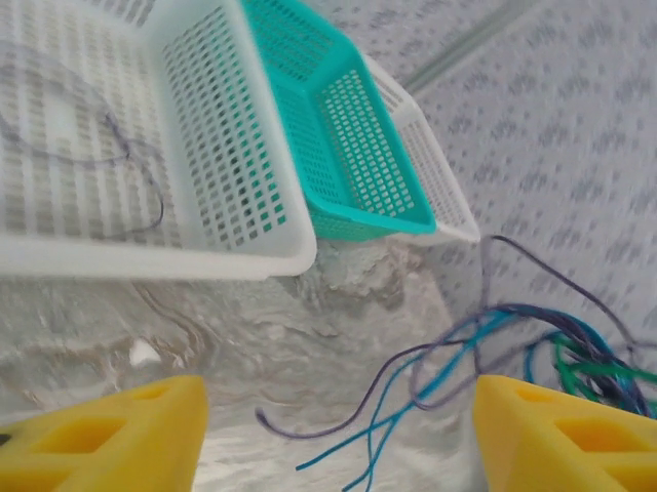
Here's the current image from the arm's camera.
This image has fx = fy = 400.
Out of point 473,243 and point 238,262, which is closer in?
A) point 473,243
B) point 238,262
Answer:
B
Give me the range from the camera to point 211,182.
A) 14 in
B) 8 in
Answer:
A
Estimate how far from the lens point 502,92 is.
A) 8 in
B) 58 in
C) 30 in
D) 16 in
Answer:
C
